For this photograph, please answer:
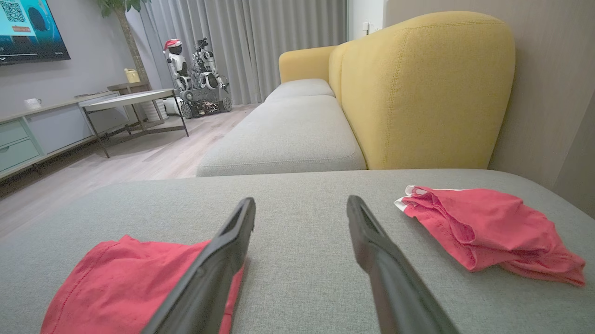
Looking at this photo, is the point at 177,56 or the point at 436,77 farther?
the point at 177,56

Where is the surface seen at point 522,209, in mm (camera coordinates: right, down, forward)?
(283, 30, 279)

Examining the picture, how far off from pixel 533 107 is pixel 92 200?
1036mm

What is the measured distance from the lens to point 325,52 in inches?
101.53

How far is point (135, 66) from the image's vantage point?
293.2 centimetres

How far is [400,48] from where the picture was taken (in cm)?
52.0

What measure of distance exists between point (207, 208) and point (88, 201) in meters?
0.353

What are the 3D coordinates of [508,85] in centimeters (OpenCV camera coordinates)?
(48.1, -23.0, 50.4)

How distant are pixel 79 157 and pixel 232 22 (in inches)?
102.75

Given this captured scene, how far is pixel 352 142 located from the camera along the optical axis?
2.561 ft

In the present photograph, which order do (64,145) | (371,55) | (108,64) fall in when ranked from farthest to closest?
(108,64), (64,145), (371,55)

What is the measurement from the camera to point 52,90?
2048 mm

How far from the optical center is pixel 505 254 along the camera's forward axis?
23.4 centimetres

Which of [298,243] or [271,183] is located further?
[271,183]

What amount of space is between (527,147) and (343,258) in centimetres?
54.8

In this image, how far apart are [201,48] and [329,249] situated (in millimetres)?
3690

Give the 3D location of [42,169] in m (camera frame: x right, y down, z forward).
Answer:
(-2.283, -0.144, 1.942)

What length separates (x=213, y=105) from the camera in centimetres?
322.1

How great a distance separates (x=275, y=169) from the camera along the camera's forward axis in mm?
706

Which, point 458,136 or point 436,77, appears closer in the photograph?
point 436,77

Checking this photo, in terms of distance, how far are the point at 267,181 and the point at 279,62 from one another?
269.9 cm

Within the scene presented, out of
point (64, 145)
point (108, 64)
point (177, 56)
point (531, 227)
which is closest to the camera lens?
point (531, 227)

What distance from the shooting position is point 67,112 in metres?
1.935
